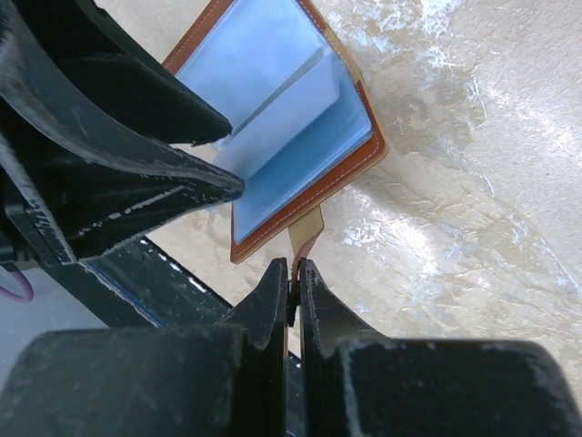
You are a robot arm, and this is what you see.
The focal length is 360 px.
camera-to-pixel [105, 339] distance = 33 millimetres
estimated depth of pixel [476, 203] = 195 millimetres
distance between pixel [476, 203] and pixel [175, 91] = 163 millimetres
measured depth of pixel [175, 91] = 152 millimetres
pixel [11, 238] vs pixel [417, 199] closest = pixel [11, 238]
